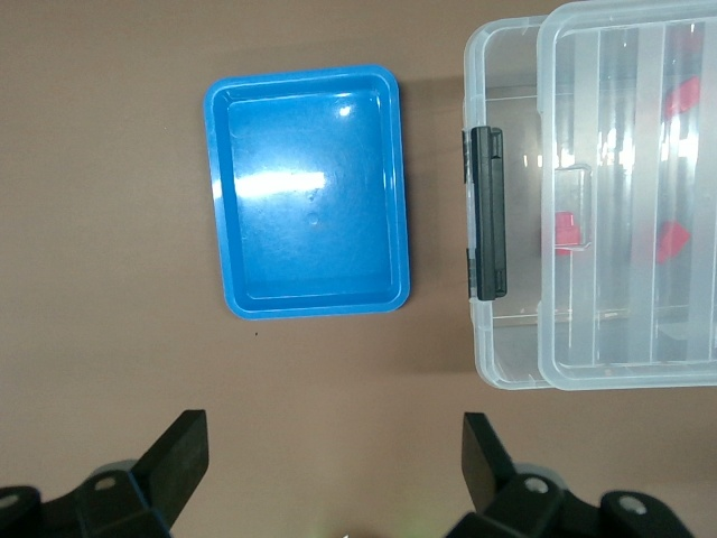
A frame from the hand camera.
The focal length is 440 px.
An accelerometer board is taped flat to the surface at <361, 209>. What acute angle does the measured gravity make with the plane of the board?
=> about 90 deg
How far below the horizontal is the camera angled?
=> about 82 deg
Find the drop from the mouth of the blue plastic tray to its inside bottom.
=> about 2.8 cm
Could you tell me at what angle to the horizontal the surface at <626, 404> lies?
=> about 0 deg
